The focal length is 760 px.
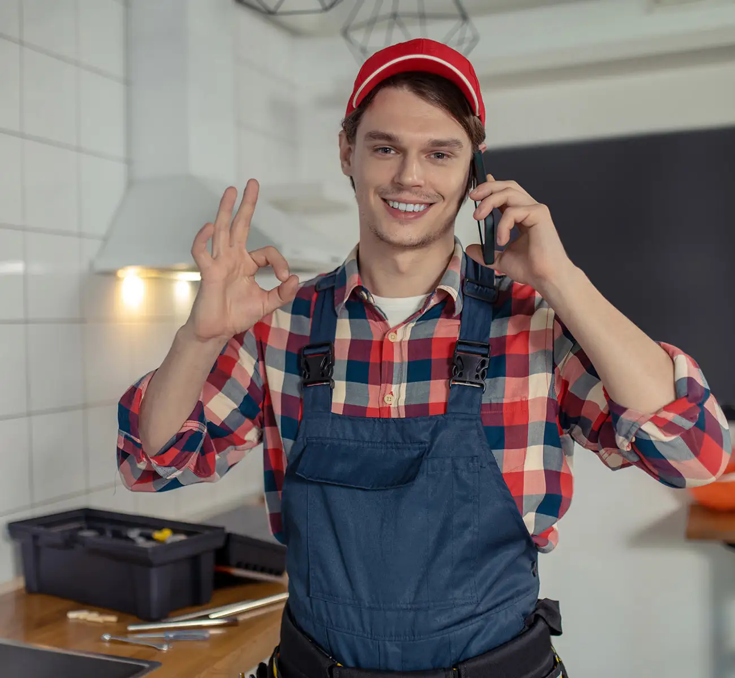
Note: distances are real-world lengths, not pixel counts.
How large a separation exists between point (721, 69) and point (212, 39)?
5.11 ft

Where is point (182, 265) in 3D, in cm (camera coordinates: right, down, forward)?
(-45, -18, 186)

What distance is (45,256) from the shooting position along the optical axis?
184cm

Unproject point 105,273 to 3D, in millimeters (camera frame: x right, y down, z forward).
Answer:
(-687, -173, 2004)

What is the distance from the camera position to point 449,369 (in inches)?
44.7

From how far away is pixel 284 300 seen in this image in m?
1.10

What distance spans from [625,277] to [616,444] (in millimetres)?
1669

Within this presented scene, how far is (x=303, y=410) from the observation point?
1156mm

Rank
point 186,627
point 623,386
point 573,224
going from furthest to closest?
1. point 573,224
2. point 186,627
3. point 623,386

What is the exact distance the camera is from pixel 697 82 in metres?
2.42

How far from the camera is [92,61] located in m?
1.99

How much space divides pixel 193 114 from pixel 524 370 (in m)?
1.31

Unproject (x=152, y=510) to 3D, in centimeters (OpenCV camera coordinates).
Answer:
(-61, 49, 216)

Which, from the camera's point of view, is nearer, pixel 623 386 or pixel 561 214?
pixel 623 386

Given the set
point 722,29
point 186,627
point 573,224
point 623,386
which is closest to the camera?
point 623,386

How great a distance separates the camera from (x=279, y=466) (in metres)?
1.22

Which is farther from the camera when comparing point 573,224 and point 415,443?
point 573,224

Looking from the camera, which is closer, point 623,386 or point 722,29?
point 623,386

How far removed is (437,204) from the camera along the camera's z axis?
114cm

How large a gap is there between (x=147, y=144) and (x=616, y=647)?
84.5 inches

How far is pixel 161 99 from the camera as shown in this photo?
2.05 metres

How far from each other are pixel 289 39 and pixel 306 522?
224cm

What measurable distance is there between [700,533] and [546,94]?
4.87ft
